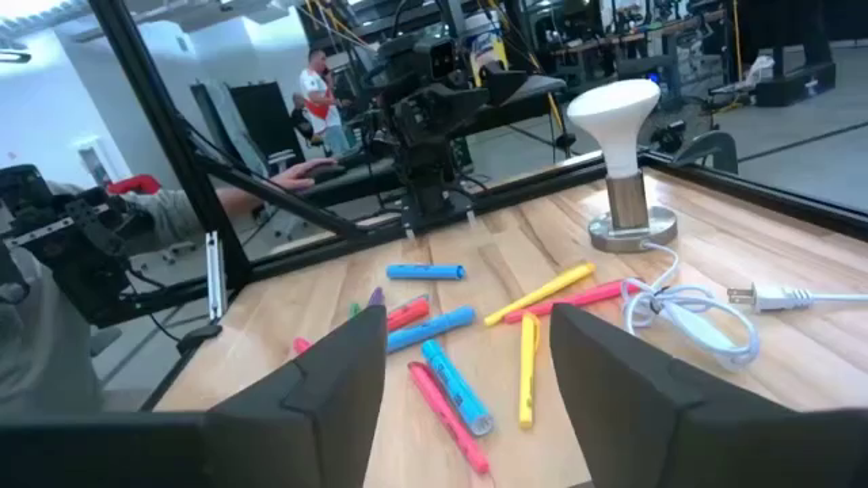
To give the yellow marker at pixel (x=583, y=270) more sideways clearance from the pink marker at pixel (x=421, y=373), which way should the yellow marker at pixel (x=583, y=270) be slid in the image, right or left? right
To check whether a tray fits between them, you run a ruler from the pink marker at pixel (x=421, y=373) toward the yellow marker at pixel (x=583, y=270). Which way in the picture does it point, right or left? right
